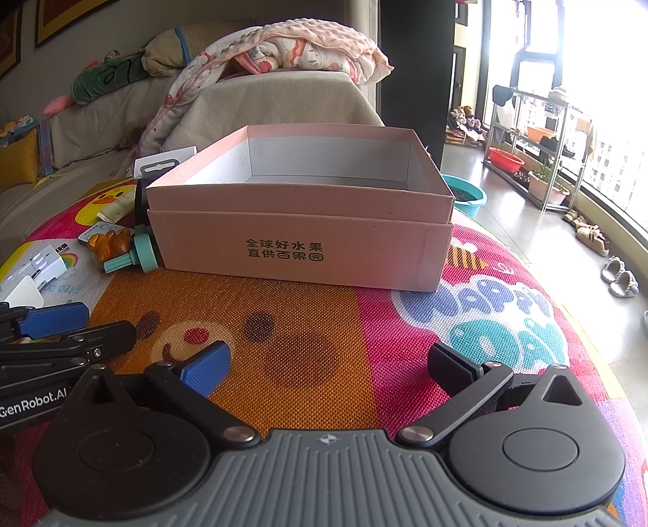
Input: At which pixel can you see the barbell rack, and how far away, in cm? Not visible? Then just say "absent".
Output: absent
